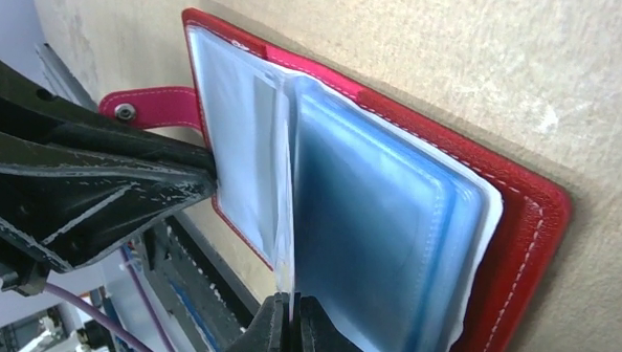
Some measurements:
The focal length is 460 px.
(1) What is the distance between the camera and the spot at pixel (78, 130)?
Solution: 19.7 centimetres.
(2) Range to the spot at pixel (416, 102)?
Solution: 11.2 centimetres.
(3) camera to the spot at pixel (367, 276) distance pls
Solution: 13.3 centimetres.
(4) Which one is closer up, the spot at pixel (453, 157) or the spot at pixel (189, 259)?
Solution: The spot at pixel (453, 157).
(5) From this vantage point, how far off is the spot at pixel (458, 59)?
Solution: 9.9 centimetres.
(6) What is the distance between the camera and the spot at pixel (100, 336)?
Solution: 151.5 centimetres.
